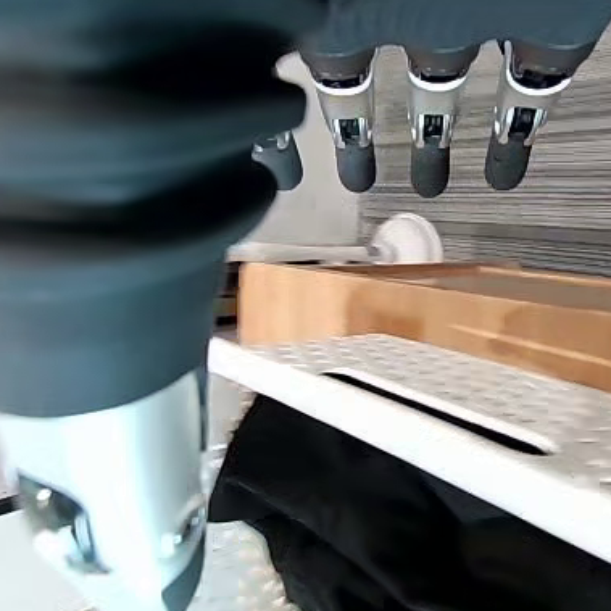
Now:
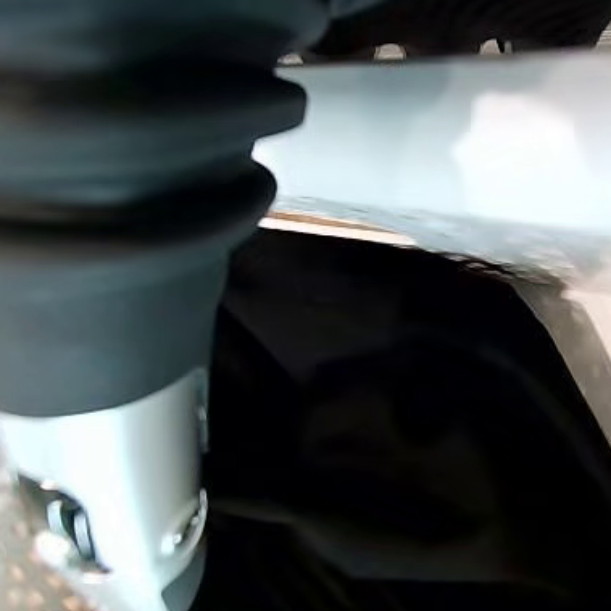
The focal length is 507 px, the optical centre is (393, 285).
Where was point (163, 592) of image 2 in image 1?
on the gripper
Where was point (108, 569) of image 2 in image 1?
on the gripper
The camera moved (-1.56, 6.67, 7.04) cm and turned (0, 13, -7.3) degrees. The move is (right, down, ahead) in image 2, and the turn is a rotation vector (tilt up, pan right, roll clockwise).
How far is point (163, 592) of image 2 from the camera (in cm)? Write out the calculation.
Match in image 1: it moves with the camera, so can't triangulate
Depth ≈ 8.6 cm
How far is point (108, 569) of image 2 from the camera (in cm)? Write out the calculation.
Match in image 1: it moves with the camera, so can't triangulate
Depth ≈ 7.2 cm
